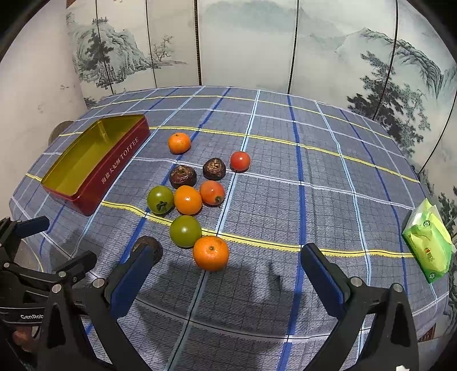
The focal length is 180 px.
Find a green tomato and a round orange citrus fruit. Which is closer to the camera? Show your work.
Green tomato: pixel (184, 228), depth ≈ 18.0 cm
Round orange citrus fruit: pixel (180, 141), depth ≈ 28.9 cm
Comparison: 18.0 < 28.9
Closer to the camera: green tomato
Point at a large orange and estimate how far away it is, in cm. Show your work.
Location: (210, 251)
Edge pixels: (192, 253), (229, 253)
Size in the image = 229 - 192 = 37 px
Physical size ≈ 3.7 cm
Distance = focal length * physical size / size in the image = 180 * 3.7 / 37 = 18.0 cm
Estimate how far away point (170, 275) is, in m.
0.18
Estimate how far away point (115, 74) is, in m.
1.00
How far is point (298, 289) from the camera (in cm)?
16.3
